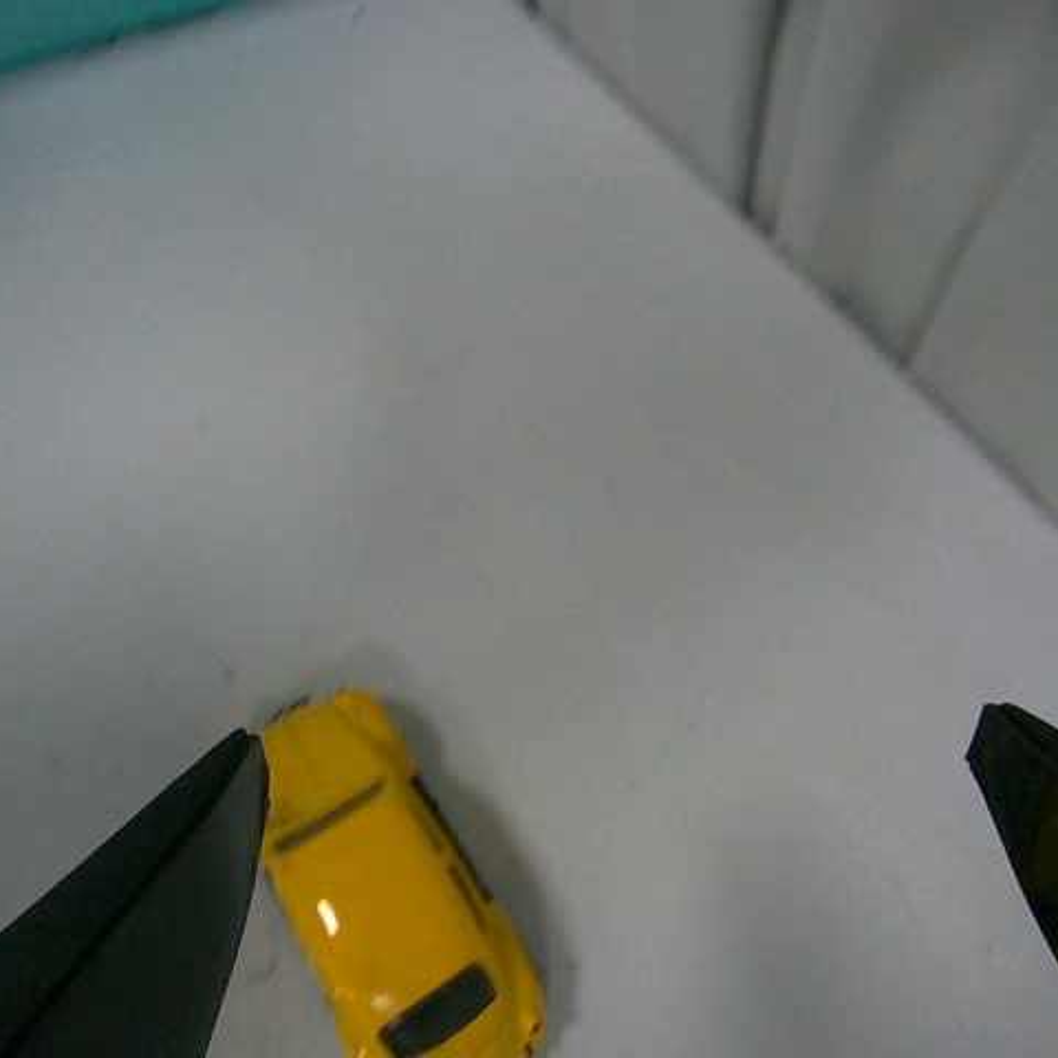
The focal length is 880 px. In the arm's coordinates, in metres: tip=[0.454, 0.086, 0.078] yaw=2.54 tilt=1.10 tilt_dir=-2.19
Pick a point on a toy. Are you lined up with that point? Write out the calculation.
Toy: pixel (391, 884)
Spot straight below the gripper: (520, 924)
Gap right in the image ≈ -0.029 m
Gap up in the image ≈ 0.005 m
Image right, in the arm's axes = (cos(yaw), sin(yaw)) = (cos(2.54), sin(2.54)) = (-0.824, 0.566)
Image up, in the arm's axes = (-sin(yaw), cos(yaw)) = (-0.566, -0.824)
Move = gap right × image right + gap up × image up = -0.029 × (-0.824, 0.566) + 0.005 × (-0.566, -0.824) = (0.021, -0.021) m
Goal = tip + move = (0.454, 0.086) + (0.021, -0.021) = (0.475, 0.065) m
Distance to move = √(0.021² + (-0.021)²) = 0.030 m
Lined up (within 0.02 m)? 0.030 ≥ 0.02, so no
